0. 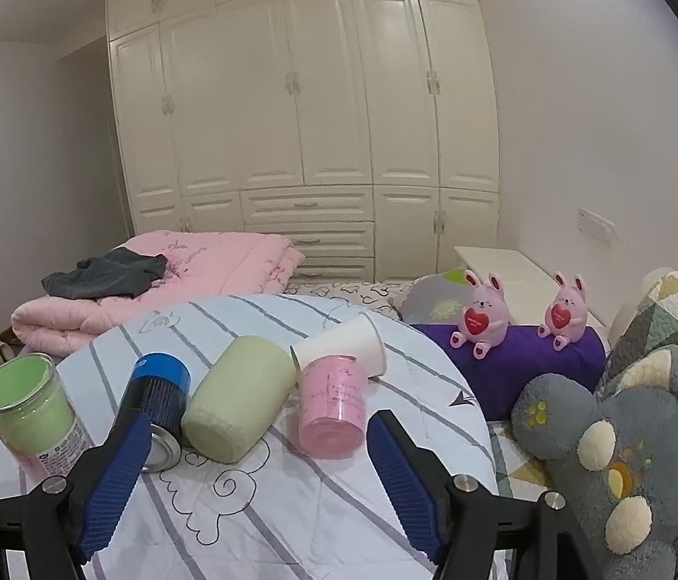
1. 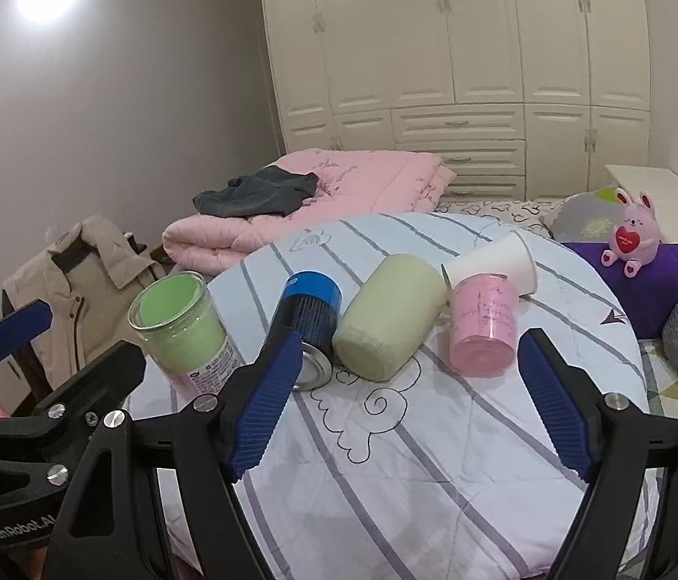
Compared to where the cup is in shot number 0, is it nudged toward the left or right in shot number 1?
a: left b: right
b

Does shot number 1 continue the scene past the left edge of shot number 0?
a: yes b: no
a

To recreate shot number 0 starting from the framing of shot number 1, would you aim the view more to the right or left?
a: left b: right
b

